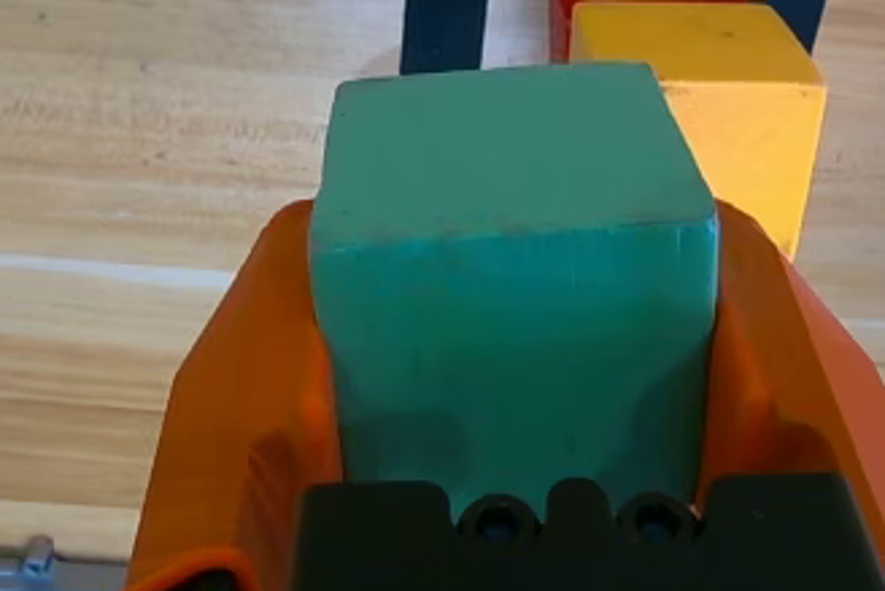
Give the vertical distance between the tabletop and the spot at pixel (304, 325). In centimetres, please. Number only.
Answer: 15.7
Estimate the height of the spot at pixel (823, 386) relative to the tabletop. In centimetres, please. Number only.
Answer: 17.0
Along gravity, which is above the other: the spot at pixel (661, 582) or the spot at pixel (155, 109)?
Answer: spot at pixel (661, 582)
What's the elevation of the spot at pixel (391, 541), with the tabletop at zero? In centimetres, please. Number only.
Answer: 19.3
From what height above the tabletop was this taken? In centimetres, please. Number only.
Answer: 24.8
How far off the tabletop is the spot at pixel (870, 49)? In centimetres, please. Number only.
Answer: 0.0
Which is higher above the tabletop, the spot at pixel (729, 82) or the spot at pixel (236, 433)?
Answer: spot at pixel (236, 433)
